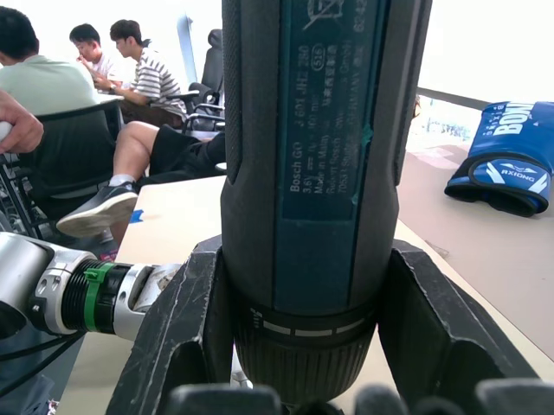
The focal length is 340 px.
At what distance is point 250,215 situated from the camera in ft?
0.21

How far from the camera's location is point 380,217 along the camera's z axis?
6.4cm

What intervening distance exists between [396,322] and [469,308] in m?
0.02

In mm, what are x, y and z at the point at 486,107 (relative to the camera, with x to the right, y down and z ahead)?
(373, -174, 616)

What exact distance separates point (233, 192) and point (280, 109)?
1.8 cm

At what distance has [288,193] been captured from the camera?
0.06 metres

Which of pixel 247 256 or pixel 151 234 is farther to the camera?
pixel 151 234

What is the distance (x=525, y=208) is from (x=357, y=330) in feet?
1.62

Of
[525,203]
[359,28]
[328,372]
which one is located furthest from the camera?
[525,203]

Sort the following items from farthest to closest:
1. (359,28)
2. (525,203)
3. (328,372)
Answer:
(525,203) → (328,372) → (359,28)

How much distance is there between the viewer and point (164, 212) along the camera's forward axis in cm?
53.7

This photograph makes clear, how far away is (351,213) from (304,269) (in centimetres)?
1.4

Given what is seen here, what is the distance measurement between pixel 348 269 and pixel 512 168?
1.717 ft

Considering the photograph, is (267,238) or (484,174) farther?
(484,174)

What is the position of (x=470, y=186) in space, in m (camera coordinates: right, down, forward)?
(0.273, -0.026, 0.490)

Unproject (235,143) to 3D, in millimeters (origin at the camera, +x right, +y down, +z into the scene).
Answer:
(-8, -11, 62)

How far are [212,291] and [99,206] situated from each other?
1189 mm

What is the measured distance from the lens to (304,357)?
0.07m

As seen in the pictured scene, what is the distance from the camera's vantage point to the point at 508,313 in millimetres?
303

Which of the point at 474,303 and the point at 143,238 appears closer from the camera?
the point at 474,303

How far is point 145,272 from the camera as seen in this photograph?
0.26 m

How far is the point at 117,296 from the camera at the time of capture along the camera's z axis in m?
0.25

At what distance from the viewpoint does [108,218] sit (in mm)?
1112
